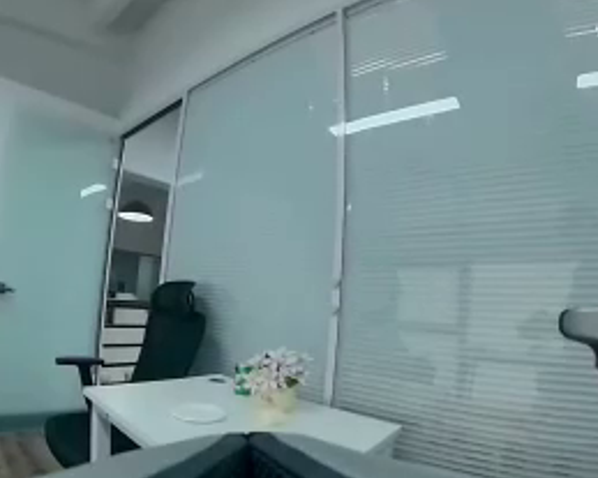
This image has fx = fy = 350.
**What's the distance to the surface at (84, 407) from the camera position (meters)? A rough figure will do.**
2.2

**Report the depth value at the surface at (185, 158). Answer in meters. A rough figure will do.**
2.0

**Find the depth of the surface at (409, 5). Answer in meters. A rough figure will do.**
1.3

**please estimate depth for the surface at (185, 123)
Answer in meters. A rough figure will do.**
2.1

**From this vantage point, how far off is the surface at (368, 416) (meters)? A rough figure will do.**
1.1

